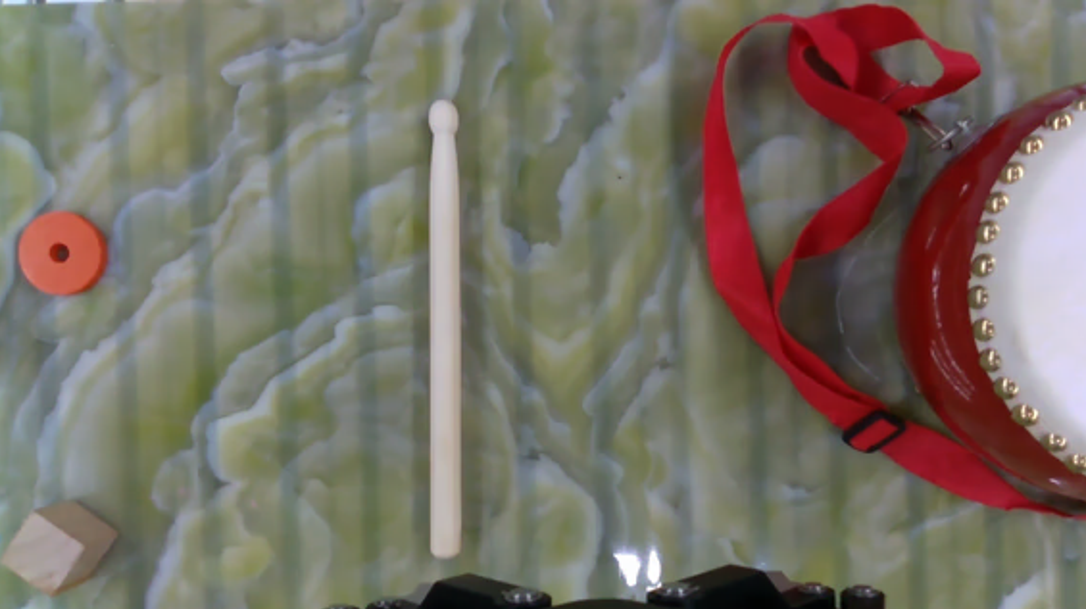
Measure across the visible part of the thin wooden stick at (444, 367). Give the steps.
Physical span ≈ 22.9 cm
Opposite edges: (444, 100), (444, 558)
Apparent span = 558 − 100 = 458 px
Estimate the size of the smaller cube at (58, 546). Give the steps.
Physical span ≈ 3.9 cm
Opposite edges: (23, 522), (93, 570)
Apparent span = √((93 − 23)² + (570 − 522)²) = 85 px
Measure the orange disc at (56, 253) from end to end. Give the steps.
Physical span ≈ 4.4 cm
Opposite edges: (18, 253), (106, 253)
Apparent span = 106 − 18 = 88 px
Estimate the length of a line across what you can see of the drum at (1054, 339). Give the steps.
Physical span ≈ 16.7 cm
Opposite edges: (1054, 93), (1054, 490)
Apparent span = 490 − 93 = 397 px
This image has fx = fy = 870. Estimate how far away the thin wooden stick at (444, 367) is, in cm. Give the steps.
Depth = focal length × physical span ÷ apparent span = 870 × 22.9 ÷ 458 = 43.5 cm
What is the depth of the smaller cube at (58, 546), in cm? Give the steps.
Depth = focal length × physical span ÷ apparent span = 870 × 3.9 ÷ 85 = 39.9 cm
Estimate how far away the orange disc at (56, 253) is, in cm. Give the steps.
Depth = focal length × physical span ÷ apparent span = 870 × 4.4 ÷ 88 = 43.5 cm
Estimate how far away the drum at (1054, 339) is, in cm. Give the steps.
Depth = focal length × physical span ÷ apparent span = 870 × 16.7 ÷ 397 = 36.6 cm
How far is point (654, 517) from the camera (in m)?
0.449
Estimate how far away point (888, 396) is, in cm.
45.0
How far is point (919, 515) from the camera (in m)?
0.451
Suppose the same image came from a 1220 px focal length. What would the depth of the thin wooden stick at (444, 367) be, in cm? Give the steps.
Depth = focal length × physical span ÷ apparent span = 1220 × 22.9 ÷ 458 = 61.0 cm
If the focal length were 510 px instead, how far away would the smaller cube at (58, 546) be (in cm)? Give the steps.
Depth = focal length × physical span ÷ apparent span = 510 × 3.9 ÷ 85 = 23.4 cm
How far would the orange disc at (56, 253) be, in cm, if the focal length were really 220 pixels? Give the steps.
Depth = focal length × physical span ÷ apparent span = 220 × 4.4 ÷ 88 = 11.0 cm
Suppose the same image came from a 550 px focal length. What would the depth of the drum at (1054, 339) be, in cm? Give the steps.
Depth = focal length × physical span ÷ apparent span = 550 × 16.7 ÷ 397 = 23.1 cm
